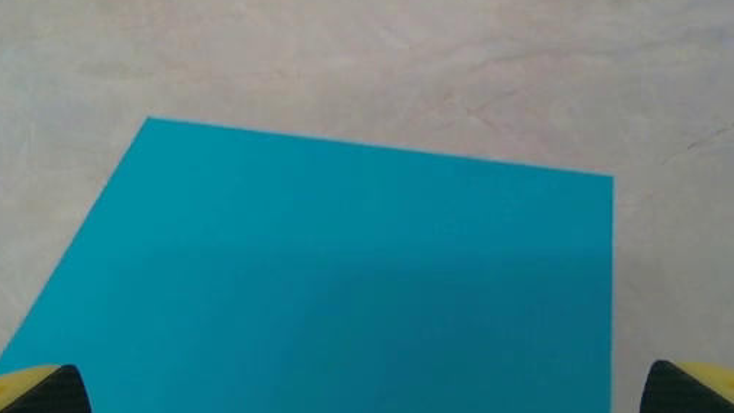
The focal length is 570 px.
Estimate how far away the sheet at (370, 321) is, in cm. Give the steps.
True size ≈ 19.9 cm
Opposite edges: (23, 321), (611, 321)
Apparent size = 611 - 23 = 588 px
Distance from the camera = focal length × true size / apparent size = 570 × 19.9 / 588 = 19.3 cm
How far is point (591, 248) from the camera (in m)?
0.190
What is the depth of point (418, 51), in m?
0.258
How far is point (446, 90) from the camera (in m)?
0.242
